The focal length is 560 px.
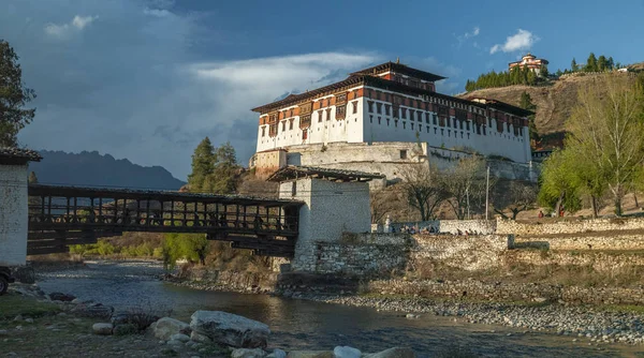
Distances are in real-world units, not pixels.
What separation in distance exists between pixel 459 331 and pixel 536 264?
11.6 meters

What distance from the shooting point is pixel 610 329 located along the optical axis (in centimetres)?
2139

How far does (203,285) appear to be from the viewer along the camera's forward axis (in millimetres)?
43750

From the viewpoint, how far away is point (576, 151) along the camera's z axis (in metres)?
41.7

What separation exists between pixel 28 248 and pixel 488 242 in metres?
27.1

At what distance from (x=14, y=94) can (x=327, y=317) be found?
2945 cm

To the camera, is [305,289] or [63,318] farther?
[305,289]

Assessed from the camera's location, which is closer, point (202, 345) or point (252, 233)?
point (202, 345)

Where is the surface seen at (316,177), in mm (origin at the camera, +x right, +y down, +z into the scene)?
(-435, -119, 41125)

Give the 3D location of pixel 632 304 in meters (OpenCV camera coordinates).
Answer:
(14.11, 5.73, 25.34)

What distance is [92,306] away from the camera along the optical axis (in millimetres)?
20578

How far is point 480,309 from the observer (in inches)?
1090

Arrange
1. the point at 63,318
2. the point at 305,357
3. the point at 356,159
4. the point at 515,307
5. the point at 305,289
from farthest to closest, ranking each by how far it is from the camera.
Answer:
the point at 356,159, the point at 305,289, the point at 515,307, the point at 63,318, the point at 305,357

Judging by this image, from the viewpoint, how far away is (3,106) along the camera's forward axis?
133 feet

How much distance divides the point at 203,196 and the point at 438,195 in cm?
2852

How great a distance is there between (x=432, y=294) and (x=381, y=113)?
44.9m

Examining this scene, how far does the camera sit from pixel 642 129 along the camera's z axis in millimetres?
39844

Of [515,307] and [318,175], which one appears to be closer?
[515,307]

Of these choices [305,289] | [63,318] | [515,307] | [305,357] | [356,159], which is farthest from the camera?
[356,159]

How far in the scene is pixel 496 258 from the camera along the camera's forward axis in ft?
112

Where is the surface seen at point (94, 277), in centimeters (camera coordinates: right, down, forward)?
(-2086, 902, 5128)

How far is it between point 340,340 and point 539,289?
1320cm

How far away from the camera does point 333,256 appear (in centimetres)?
3956
